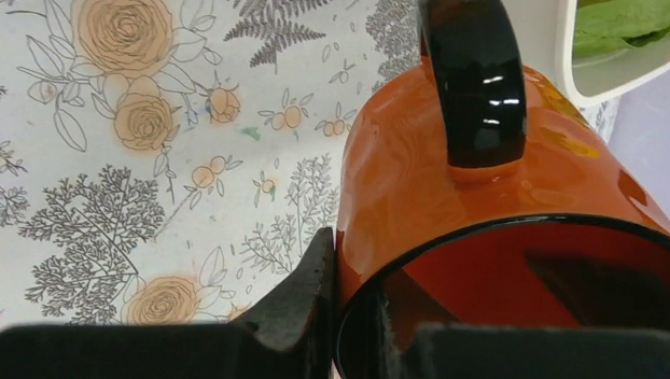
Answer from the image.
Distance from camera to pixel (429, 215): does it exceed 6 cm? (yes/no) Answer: yes
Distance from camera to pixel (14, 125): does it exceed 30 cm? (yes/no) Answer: no
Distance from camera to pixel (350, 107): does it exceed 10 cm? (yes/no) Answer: yes
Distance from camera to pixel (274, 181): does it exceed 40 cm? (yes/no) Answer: no
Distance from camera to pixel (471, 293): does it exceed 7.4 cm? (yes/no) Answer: yes
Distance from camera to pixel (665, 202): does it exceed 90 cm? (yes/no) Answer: no
